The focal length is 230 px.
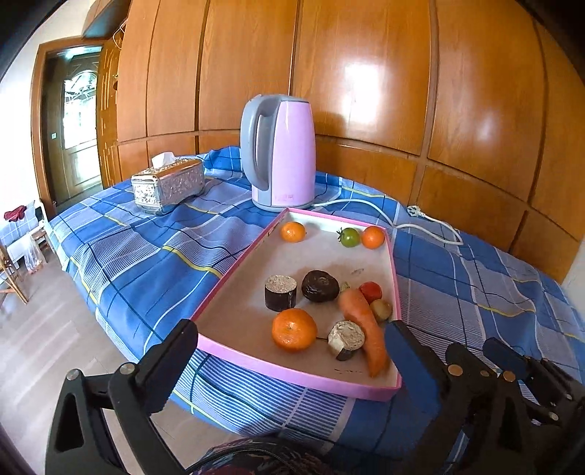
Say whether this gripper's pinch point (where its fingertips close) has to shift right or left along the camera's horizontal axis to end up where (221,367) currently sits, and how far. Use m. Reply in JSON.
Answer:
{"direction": "left", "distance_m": 0.064}

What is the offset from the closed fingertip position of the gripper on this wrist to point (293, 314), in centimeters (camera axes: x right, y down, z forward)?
(0.3, 1.7, 6.0)

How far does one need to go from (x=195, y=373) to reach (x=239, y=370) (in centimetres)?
4.2

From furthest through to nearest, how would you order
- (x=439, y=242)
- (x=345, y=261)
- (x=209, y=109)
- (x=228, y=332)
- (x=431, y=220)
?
1. (x=209, y=109)
2. (x=431, y=220)
3. (x=439, y=242)
4. (x=345, y=261)
5. (x=228, y=332)

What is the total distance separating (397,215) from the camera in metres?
0.503

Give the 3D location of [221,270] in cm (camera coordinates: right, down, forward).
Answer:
(-8.8, 2.0, 27.8)

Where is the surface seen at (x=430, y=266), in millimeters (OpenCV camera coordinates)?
(250, 22, 347)

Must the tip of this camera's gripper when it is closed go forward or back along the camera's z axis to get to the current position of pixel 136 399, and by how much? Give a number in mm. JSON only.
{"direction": "back", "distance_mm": 83}

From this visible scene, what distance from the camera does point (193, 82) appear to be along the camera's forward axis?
594mm

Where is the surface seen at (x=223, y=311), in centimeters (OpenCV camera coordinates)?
(-7.1, 6.1, 22.6)

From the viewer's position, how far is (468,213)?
477mm

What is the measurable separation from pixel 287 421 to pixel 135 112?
1321 millimetres

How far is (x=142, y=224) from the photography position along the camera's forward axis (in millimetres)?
402

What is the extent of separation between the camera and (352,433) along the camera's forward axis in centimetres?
13.2

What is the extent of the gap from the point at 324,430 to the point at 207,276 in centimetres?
21.5

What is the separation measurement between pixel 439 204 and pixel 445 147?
160mm

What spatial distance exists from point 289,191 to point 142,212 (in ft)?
1.183

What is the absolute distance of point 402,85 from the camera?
397mm

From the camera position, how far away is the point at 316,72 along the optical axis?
465 mm

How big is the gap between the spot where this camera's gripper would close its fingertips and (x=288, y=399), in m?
0.090

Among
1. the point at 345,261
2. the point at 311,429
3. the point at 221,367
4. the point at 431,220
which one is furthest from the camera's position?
the point at 431,220

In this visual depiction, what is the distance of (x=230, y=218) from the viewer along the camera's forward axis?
1.377 feet

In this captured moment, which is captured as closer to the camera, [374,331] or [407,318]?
[374,331]

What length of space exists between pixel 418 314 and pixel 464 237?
37.8 cm

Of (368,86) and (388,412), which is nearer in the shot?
(388,412)

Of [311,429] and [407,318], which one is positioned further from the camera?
[407,318]

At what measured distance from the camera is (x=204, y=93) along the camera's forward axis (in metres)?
0.609
